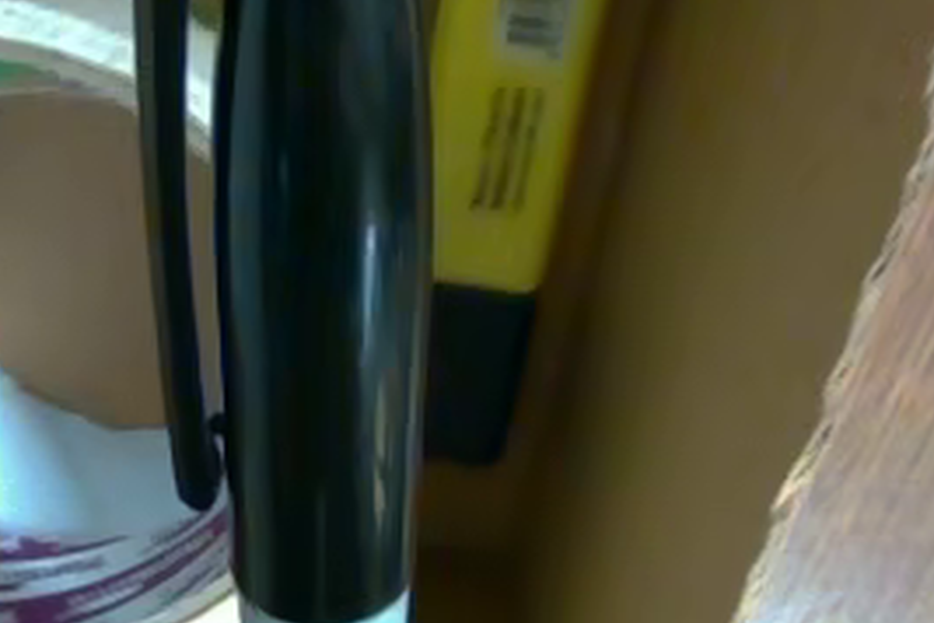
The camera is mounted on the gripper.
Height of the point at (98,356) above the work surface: 0.0 cm.
